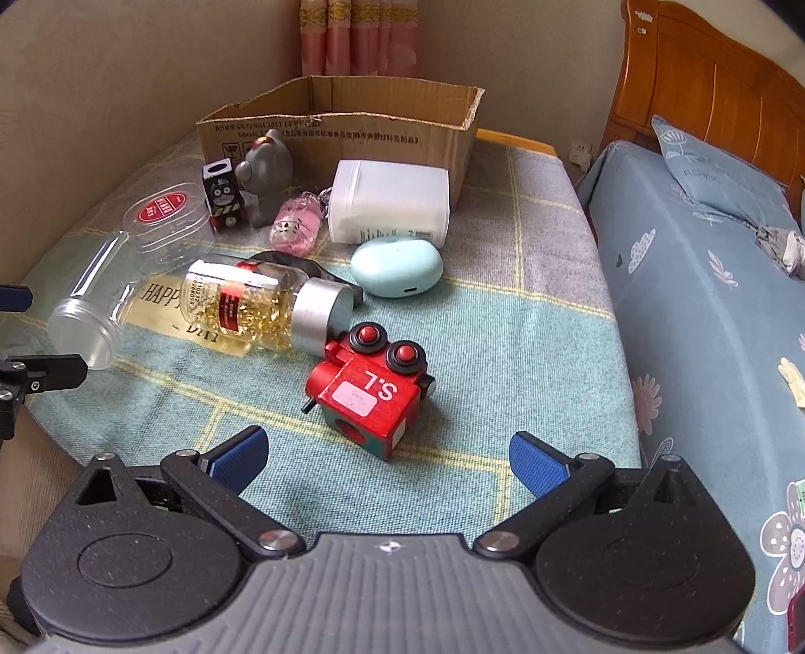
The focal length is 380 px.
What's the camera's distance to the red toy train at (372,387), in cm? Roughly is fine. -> approx. 16 cm
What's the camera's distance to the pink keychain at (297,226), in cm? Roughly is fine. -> approx. 25 cm
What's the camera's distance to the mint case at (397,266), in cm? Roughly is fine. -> approx. 22 cm
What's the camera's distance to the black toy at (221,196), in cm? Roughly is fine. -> approx. 26 cm
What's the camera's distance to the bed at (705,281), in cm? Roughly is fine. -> approx. 47 cm
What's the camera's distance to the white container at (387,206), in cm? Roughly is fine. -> approx. 24 cm
